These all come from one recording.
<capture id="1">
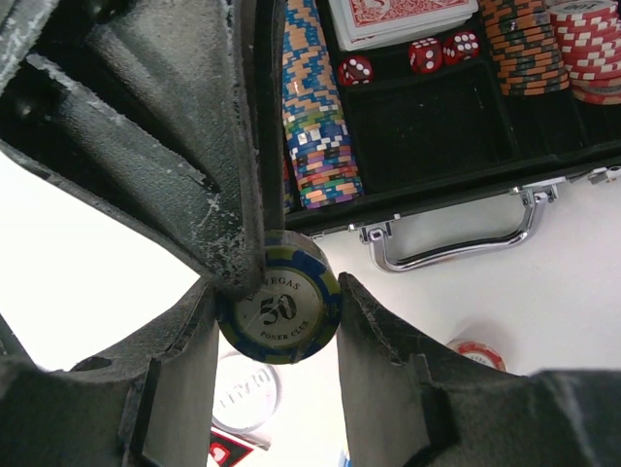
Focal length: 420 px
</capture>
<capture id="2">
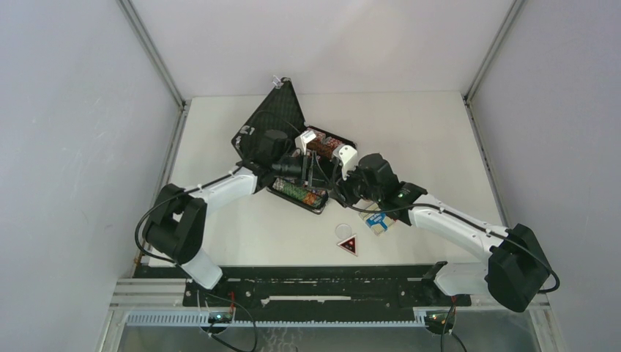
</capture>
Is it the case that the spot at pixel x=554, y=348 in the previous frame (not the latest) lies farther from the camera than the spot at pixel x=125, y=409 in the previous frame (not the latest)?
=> yes
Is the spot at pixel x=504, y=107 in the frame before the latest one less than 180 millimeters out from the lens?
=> no
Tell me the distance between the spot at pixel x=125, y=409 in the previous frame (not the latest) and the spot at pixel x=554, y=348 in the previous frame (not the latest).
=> 298 millimeters
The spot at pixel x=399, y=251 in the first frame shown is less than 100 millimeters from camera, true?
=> no
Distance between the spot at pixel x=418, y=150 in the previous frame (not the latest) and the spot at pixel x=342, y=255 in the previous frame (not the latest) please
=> 89 millimeters
